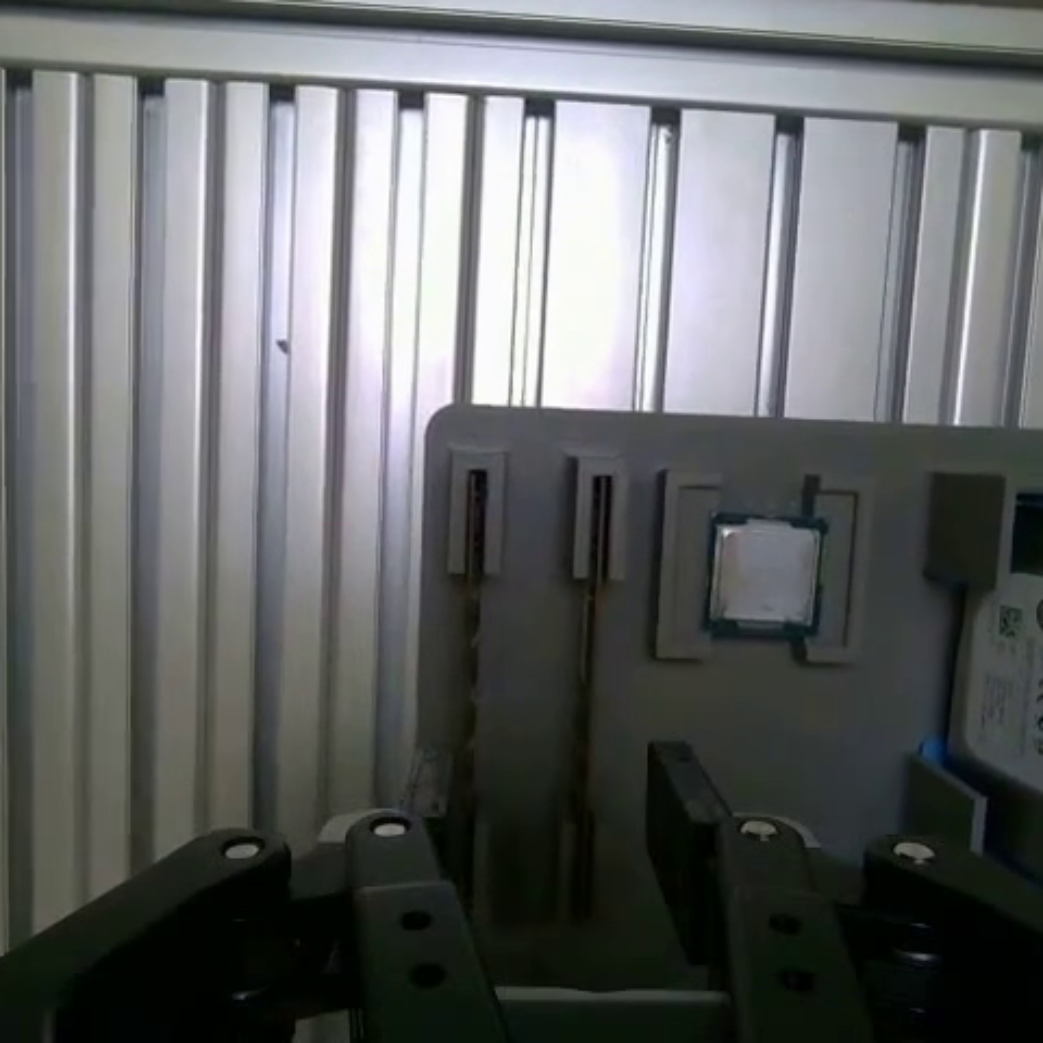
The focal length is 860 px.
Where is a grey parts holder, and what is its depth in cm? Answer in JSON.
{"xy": [594, 505], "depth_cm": 25.0}
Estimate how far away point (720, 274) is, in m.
0.271
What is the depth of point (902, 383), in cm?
27.6
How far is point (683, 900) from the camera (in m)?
0.121
